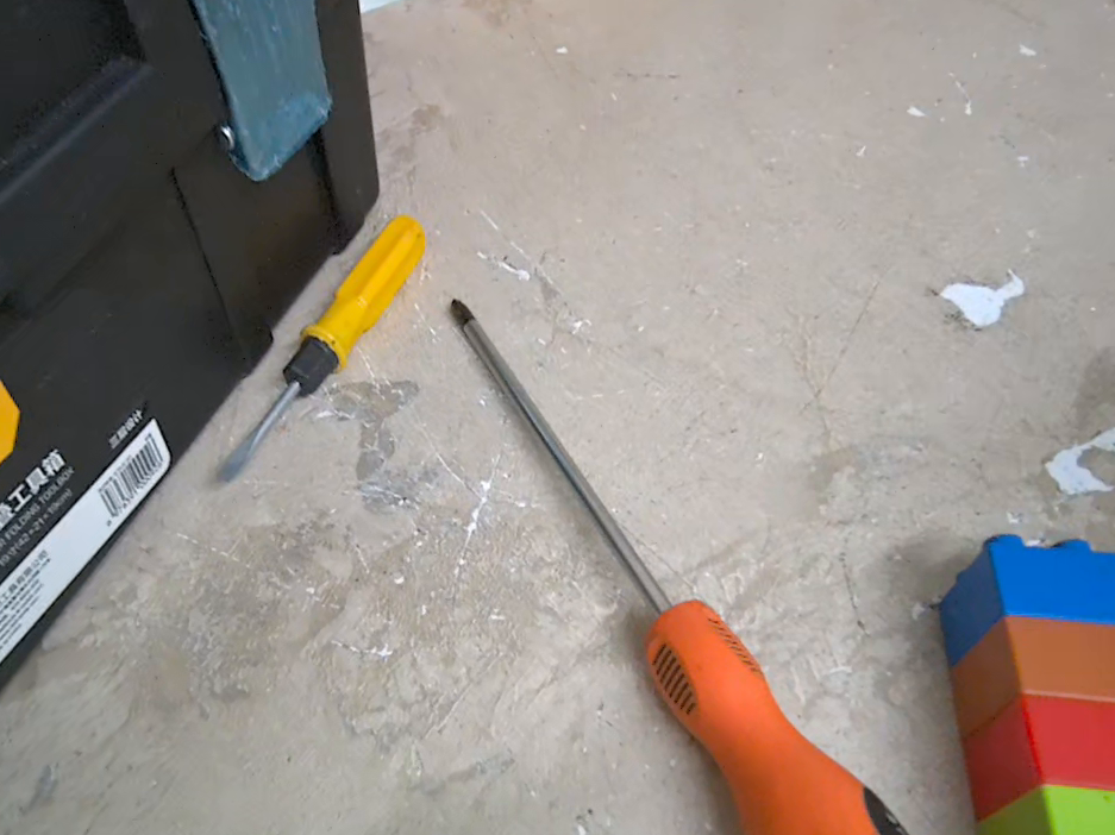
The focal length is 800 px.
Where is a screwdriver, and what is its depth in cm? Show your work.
Position in the image: (370, 286)
Edge pixels: (222, 481), (418, 224)
Span in the image = √((418 - 222)² + (481 - 224)²) = 323 px
True span ≈ 12.2 cm
Distance = focal length × true span / span in the image = 800 × 12.2 / 323 = 30.2 cm
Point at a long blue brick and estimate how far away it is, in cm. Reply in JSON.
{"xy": [1045, 583], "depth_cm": 19.5}
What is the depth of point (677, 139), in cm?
35.3
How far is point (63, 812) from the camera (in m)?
0.219
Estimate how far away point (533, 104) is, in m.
0.376
